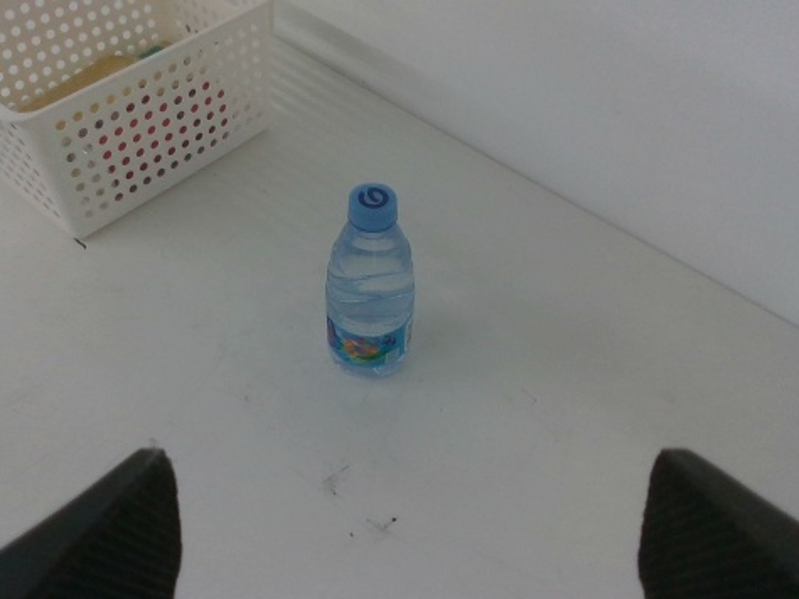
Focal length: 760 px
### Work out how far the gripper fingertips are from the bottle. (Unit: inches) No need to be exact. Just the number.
15

